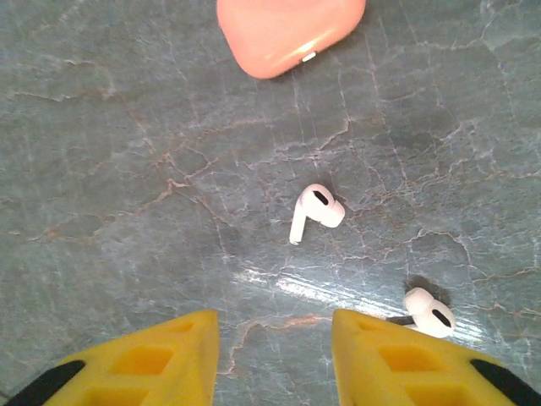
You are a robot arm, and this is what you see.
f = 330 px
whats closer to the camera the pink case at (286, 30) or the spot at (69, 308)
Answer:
The pink case at (286, 30)
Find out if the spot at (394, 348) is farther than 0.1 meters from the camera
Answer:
No
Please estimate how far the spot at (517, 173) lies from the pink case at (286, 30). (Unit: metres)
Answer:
Approx. 0.107 meters
